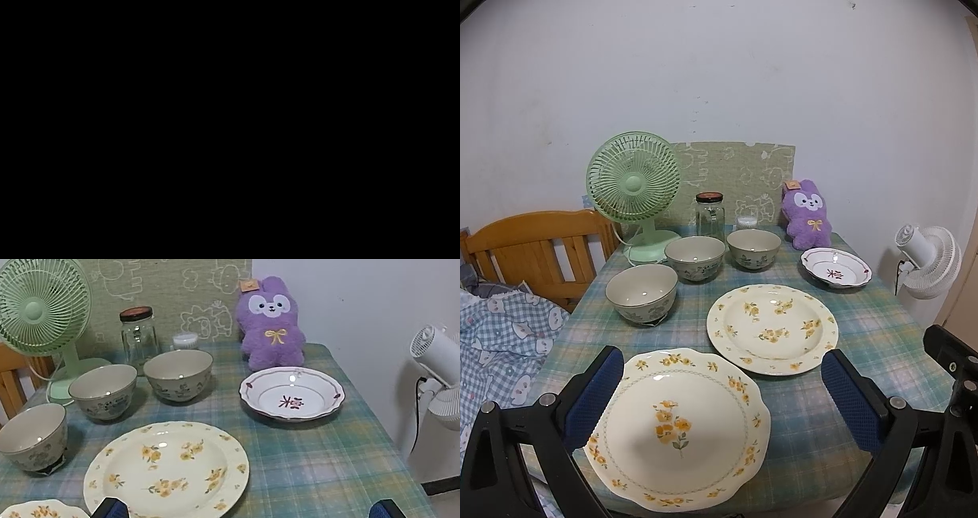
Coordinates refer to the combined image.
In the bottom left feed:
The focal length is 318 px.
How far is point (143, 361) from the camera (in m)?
0.638
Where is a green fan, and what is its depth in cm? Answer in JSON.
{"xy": [42, 314], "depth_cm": 45.8}
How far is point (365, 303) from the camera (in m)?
0.747
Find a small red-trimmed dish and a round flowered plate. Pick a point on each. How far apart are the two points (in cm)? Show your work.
Small red-trimmed dish: at (293, 399), depth ≈ 55.2 cm
Round flowered plate: at (168, 473), depth ≈ 40.3 cm
Gap across the image ≈ 21.0 cm
Depth gap = 55.2 - 40.3 = 14.9 cm
Straight-line distance = √(gap across the image² + depth gap²) = √(21.0² + 14.9²) = 25.7 cm
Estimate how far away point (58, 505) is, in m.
0.314
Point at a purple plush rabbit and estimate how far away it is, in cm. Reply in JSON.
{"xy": [274, 329], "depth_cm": 63.6}
